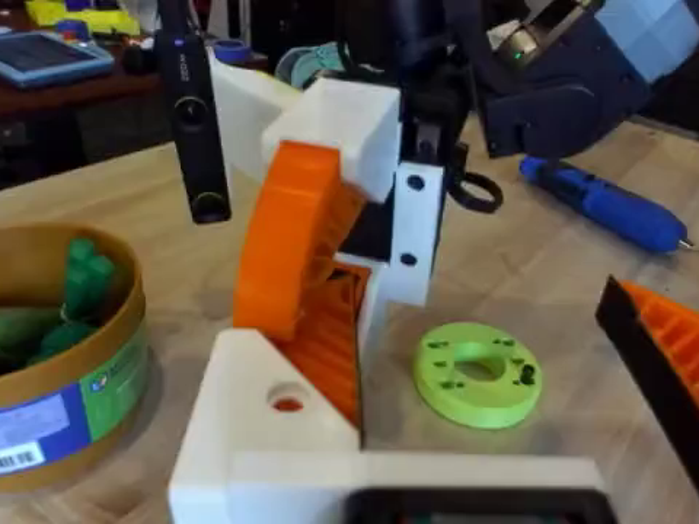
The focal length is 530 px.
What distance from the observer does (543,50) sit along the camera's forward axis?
259 millimetres

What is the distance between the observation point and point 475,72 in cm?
25.0

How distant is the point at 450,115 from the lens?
22.2 centimetres

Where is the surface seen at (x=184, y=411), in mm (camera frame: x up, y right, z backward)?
(-95, -105, -338)

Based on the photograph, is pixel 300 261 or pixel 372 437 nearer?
pixel 300 261

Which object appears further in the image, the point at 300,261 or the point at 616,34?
the point at 616,34

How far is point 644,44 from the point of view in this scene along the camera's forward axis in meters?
0.248

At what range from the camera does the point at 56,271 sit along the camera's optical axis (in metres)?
0.340

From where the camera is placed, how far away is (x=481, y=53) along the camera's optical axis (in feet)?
0.812

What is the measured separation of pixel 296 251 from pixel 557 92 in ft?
0.663

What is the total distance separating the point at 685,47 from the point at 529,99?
0.257 feet

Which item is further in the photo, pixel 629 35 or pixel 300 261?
pixel 629 35

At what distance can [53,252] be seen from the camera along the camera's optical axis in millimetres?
336

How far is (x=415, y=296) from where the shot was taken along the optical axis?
0.249 metres

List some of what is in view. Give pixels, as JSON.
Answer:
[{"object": "white holder", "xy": [277, 422]}]

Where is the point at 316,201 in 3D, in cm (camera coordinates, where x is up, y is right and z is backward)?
(1.3, -0.7, -11.5)

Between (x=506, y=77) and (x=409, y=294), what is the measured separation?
0.373 ft

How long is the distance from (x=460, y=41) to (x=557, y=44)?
0.049m
